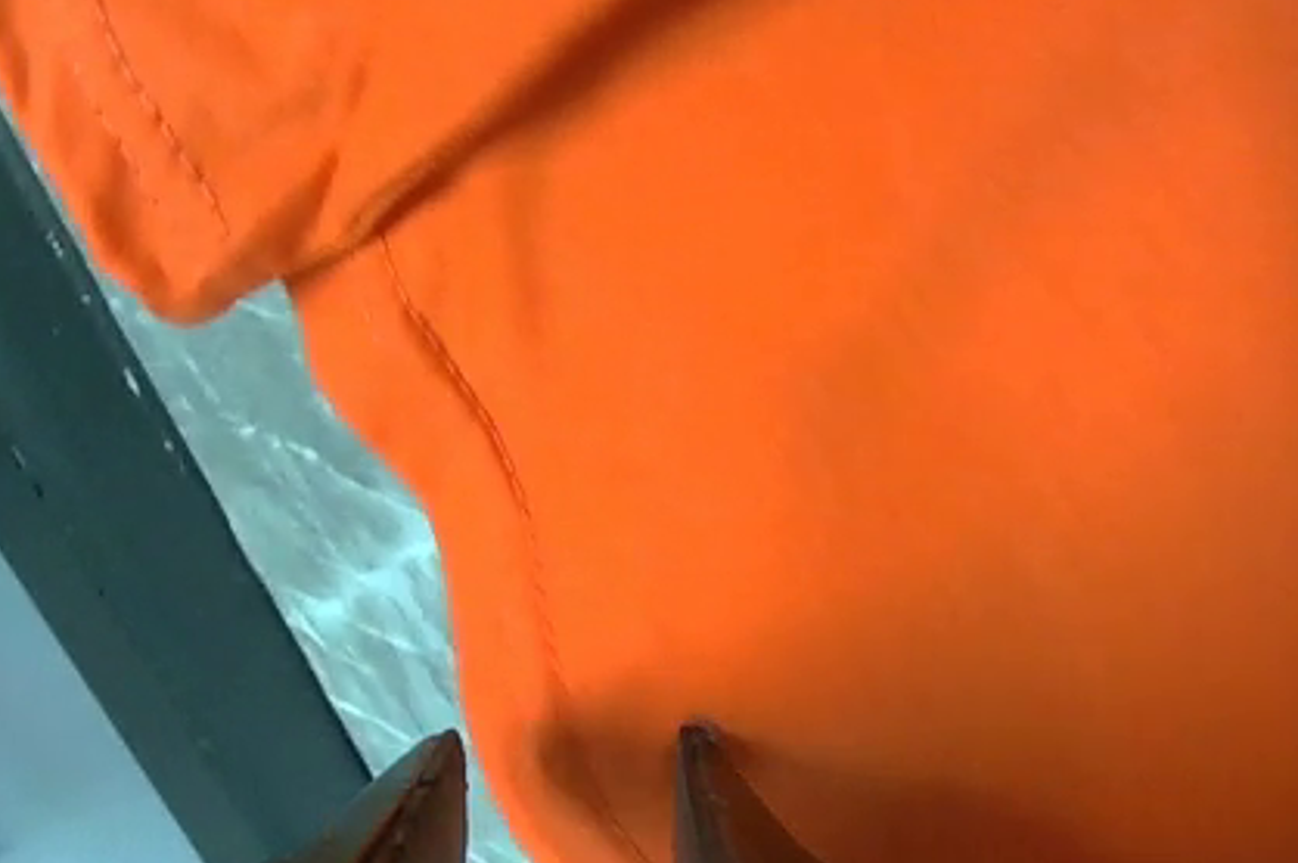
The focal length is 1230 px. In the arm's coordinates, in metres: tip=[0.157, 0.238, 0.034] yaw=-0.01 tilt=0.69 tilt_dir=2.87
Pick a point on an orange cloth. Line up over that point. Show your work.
Orange cloth: at (961, 339)
Spot straight below the gripper: (641, 698)
Offset right in the image ≈ 0.029 m
Offset up in the image ≈ 0.057 m
Image right, in the arm's axes = (cos(yaw), sin(yaw)) = (cos(-0.01), sin(-0.01)) = (1.000, -0.010)
Image up, in the arm's axes = (-sin(yaw), cos(yaw)) = (0.010, 1.000)
Move = offset right * image right + offset up * image up = 0.029 * (1.000, -0.010) + 0.057 * (0.010, 1.000) = (0.030, 0.057) m
New position = tip + move = (0.157, 0.238) + (0.030, 0.057) = (0.187, 0.295) m
Distance to move = sqrt(0.030^2 + 0.057^2) = 0.064 m
Lined up before moving (within 0.02 m)? 0.064 >= 0.02, so no
